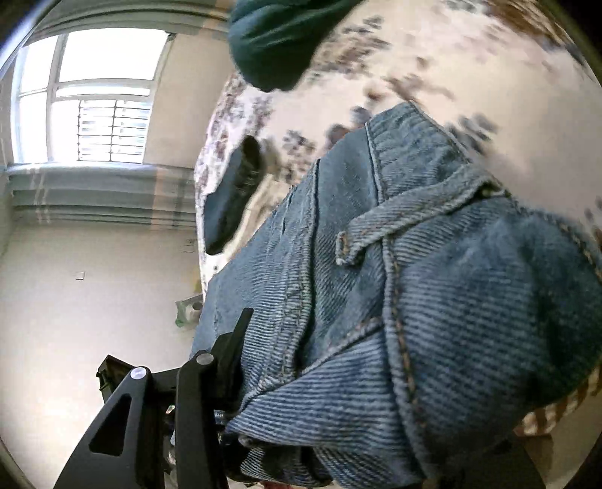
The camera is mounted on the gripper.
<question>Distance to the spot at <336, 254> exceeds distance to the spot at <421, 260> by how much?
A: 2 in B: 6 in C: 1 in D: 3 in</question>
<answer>C</answer>
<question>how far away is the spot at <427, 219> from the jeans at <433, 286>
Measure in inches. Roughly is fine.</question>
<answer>1 in</answer>
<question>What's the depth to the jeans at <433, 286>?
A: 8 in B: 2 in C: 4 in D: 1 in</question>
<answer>B</answer>
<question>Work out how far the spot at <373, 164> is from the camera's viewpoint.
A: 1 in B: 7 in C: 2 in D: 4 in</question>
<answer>D</answer>
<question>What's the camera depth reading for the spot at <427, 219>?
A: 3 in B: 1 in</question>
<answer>A</answer>
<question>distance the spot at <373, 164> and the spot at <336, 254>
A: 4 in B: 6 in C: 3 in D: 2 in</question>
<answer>D</answer>
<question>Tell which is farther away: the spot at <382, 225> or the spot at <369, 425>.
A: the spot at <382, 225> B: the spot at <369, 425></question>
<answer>A</answer>
